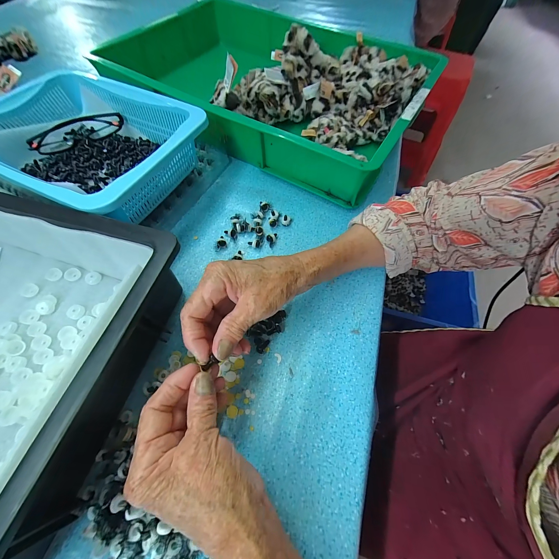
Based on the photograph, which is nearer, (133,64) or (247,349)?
(247,349)

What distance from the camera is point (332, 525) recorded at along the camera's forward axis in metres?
0.20

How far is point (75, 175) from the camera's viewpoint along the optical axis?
33.8 cm

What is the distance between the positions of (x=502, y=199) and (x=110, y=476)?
0.42 metres

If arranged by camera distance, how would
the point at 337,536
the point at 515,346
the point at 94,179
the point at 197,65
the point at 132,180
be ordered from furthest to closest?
the point at 197,65 > the point at 94,179 > the point at 132,180 > the point at 515,346 > the point at 337,536

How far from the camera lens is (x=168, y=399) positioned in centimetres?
18.5

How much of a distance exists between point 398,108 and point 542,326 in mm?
401

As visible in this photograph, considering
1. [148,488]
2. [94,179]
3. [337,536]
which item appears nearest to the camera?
[148,488]

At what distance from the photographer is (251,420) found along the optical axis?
238mm

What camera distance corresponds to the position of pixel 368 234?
27.0 cm

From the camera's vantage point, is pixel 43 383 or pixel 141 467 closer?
pixel 141 467

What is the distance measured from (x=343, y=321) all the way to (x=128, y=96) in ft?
1.43

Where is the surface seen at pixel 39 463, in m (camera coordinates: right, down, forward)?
(-0.148, 0.114, 0.148)

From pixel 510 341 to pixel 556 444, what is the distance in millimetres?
121

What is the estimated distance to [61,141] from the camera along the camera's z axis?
36.9 cm

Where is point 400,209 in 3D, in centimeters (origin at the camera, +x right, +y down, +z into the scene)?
(14.2, -8.2, 28.1)

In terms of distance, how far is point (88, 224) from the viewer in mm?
233

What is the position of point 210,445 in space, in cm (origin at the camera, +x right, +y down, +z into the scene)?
(-4.7, 11.3, 16.3)

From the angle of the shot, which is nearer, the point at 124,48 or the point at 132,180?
the point at 132,180

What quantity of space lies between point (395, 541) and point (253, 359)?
0.968ft

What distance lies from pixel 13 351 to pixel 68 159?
27.1 cm

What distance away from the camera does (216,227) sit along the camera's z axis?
13.84 inches

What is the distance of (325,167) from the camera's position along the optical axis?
33.8 centimetres
